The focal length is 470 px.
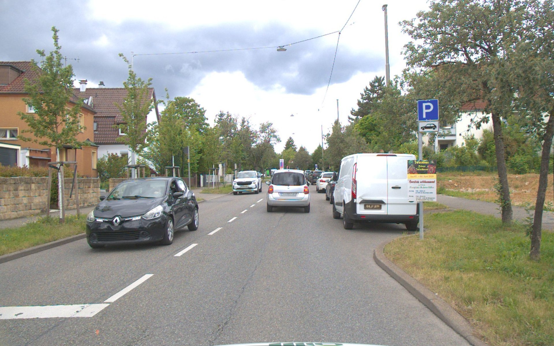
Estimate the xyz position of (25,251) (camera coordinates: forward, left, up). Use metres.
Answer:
(9.42, 5.17, -1.57)

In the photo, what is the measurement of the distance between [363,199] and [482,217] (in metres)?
3.56

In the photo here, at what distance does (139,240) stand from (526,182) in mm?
31472

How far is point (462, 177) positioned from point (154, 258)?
104 feet

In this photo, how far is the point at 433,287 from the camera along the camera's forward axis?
5879 mm

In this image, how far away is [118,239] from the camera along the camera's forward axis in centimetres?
943

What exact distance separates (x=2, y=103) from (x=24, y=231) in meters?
25.3

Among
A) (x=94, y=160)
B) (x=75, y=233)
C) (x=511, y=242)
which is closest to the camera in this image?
(x=511, y=242)

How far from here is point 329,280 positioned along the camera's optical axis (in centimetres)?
671

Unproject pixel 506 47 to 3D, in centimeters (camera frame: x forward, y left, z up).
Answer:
(657, -318, 165)

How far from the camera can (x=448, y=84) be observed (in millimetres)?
11393

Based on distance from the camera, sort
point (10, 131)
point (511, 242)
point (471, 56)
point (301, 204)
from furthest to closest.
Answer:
point (10, 131)
point (301, 204)
point (471, 56)
point (511, 242)

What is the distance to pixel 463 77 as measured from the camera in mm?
9759

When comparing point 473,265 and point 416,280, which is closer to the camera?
point 416,280

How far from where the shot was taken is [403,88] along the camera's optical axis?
18341 mm

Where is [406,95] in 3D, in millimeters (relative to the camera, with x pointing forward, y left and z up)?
(18985, -5097, 2921)

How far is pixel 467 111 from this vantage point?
10339 millimetres

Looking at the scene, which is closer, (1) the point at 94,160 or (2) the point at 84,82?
(1) the point at 94,160

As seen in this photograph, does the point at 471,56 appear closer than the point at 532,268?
No

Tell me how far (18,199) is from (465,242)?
14505mm

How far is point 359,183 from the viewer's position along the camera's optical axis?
11899 mm

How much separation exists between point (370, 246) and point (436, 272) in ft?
10.4

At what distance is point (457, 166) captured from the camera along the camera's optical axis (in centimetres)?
4132
